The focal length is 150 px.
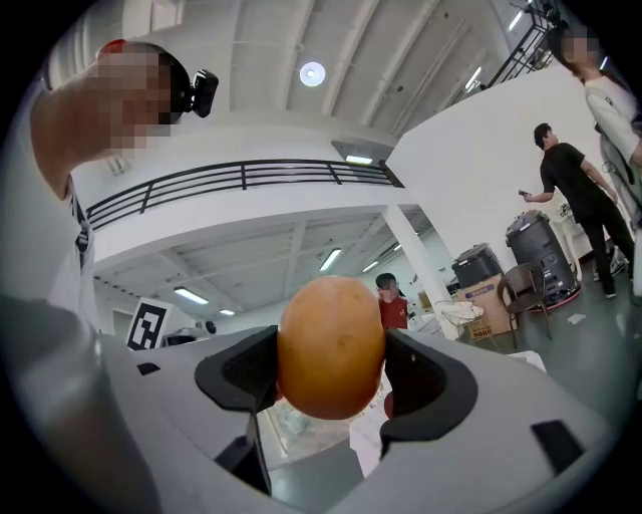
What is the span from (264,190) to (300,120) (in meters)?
3.03

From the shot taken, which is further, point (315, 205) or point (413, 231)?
point (413, 231)

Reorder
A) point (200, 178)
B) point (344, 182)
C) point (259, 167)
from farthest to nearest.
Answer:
point (344, 182)
point (259, 167)
point (200, 178)

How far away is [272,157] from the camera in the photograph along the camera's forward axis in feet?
7.59

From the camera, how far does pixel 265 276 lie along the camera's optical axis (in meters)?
3.48

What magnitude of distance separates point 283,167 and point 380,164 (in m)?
2.47

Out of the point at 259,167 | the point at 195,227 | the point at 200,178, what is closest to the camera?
the point at 195,227

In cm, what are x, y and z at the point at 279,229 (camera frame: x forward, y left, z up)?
(216.7, 67.8, 39.0)

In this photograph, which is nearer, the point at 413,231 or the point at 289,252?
the point at 413,231

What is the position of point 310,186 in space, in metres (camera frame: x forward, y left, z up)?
(1.909, 0.197, 0.928)

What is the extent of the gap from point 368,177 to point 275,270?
2.87 metres

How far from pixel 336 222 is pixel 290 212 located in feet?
3.98

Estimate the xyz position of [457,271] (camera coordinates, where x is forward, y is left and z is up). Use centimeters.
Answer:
(162.6, -175.9, -20.9)

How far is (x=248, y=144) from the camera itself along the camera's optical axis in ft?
7.43

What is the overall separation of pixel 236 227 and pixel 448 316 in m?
2.38

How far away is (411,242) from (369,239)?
5.711 feet

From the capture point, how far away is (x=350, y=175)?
2.59 metres

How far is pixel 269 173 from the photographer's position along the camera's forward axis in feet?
6.75

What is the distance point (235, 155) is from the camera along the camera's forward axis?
2062 mm

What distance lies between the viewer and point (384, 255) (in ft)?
19.29

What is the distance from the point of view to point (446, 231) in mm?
2226

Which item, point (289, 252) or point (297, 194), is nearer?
point (297, 194)

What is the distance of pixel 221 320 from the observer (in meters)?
4.64
